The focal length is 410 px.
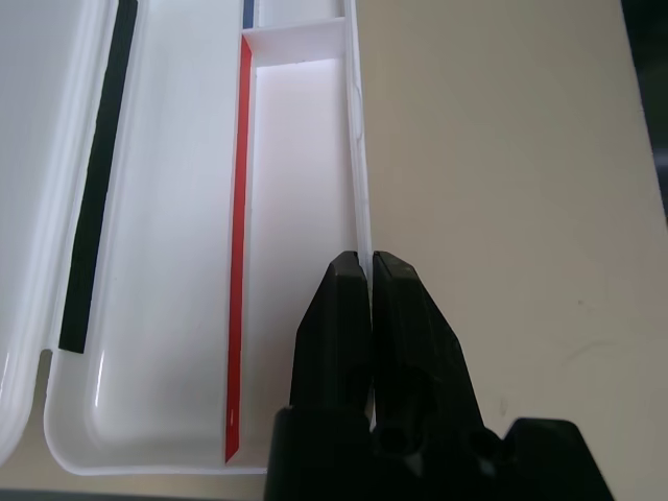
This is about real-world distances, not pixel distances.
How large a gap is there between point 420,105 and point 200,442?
5.16 inches

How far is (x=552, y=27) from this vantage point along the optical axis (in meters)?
0.15

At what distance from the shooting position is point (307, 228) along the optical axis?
0.430 ft

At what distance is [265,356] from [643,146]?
13.8 cm

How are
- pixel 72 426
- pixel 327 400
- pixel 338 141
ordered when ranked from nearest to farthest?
pixel 327 400 < pixel 72 426 < pixel 338 141

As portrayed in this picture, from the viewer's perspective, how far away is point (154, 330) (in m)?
0.12

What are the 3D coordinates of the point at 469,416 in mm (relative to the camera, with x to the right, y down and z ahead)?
(23, 28, 69)

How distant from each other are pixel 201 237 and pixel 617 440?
0.432 feet

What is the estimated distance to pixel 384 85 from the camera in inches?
6.08

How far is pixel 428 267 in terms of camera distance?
131mm

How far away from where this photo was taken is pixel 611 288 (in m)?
0.12

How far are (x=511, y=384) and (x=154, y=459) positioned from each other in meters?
0.10

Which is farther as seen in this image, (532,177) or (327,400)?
(532,177)

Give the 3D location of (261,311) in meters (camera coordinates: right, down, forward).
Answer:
(-0.022, 0.018, 0.125)

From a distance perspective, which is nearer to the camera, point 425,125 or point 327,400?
point 327,400

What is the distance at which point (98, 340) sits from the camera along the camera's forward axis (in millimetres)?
124

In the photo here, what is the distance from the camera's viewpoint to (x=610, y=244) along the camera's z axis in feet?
0.41

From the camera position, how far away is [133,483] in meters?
0.11

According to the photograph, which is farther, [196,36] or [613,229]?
[196,36]

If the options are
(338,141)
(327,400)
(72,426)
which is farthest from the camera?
(338,141)

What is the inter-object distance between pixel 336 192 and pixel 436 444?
0.291 ft

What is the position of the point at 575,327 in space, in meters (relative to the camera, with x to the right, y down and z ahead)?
(0.071, 0.022, 0.119)

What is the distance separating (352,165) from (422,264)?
0.130 feet
